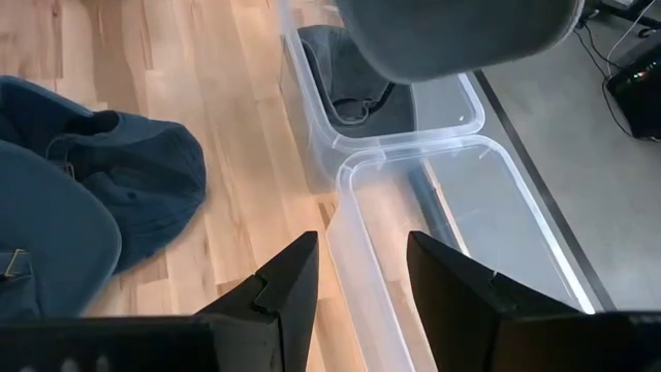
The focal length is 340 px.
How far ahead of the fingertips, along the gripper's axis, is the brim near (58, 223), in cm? 17.4 cm.
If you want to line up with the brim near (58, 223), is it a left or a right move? Left.
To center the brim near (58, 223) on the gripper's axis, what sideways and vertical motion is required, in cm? Left by 26.1 cm; down by 8.1 cm.
